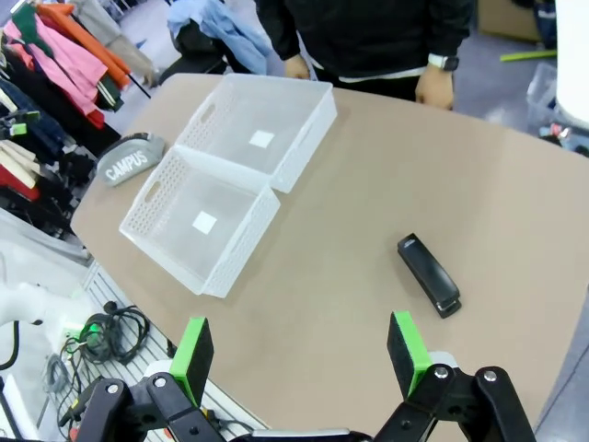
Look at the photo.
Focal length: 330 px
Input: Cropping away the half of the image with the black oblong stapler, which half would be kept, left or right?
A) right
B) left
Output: B) left
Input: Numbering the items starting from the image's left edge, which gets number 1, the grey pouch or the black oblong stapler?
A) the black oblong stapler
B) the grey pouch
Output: B) the grey pouch
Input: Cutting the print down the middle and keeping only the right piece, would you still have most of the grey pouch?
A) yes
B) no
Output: B) no
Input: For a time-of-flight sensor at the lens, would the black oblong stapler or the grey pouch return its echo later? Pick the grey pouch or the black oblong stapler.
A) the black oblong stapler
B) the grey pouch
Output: B) the grey pouch
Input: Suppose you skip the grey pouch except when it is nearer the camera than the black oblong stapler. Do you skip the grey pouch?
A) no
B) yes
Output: B) yes
